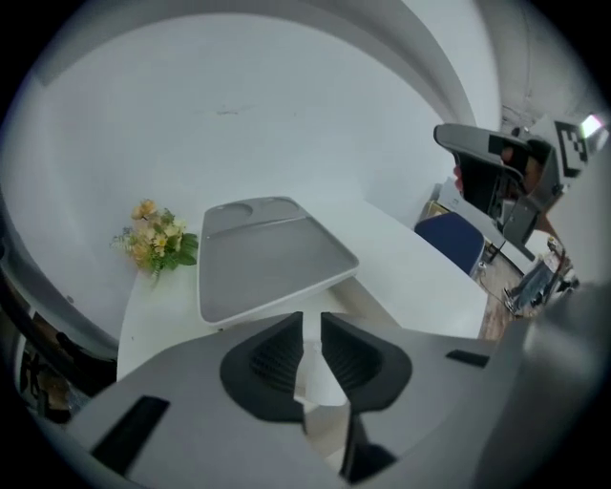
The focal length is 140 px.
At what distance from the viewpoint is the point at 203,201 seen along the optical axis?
0.35m

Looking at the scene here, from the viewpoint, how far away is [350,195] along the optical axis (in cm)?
59.0

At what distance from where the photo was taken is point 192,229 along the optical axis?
0.37 m

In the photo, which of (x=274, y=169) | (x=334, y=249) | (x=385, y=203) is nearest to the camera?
(x=334, y=249)

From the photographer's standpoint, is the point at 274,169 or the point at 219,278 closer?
the point at 219,278

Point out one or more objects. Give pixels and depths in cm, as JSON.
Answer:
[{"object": "lid", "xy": [273, 258], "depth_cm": 18.8}]

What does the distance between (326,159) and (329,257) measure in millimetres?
390

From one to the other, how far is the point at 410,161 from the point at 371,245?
65.5cm

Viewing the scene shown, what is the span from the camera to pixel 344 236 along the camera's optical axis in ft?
1.27

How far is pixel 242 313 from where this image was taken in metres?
0.12

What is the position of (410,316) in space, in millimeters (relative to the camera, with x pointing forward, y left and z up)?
(223, -199, -138)

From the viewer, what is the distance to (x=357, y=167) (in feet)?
1.69

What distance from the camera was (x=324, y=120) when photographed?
355mm

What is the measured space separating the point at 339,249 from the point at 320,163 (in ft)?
1.17

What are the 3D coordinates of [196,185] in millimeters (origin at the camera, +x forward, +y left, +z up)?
(313, 294, 157)

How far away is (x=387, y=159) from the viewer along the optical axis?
0.55 meters

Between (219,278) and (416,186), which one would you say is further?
(416,186)

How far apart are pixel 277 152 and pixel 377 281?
418 millimetres
